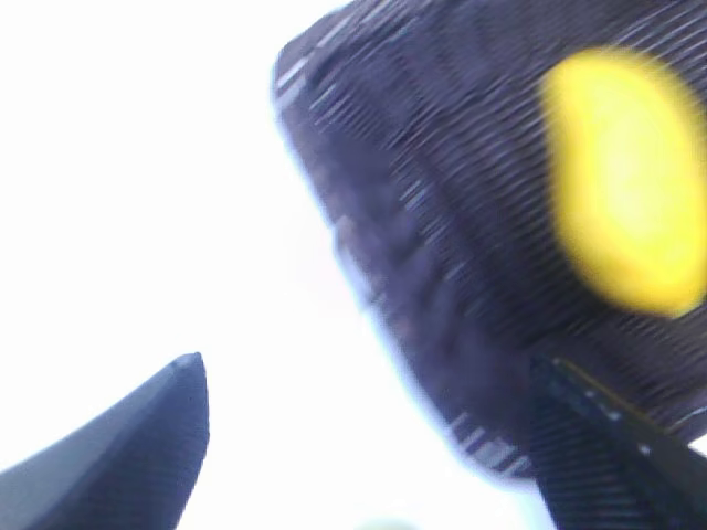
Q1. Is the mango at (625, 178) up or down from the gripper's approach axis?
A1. You'd move up.

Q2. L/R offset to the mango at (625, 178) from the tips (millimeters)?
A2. Estimate: 106 mm to the right.

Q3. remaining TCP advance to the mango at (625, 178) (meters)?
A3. About 0.117 m along the axis.

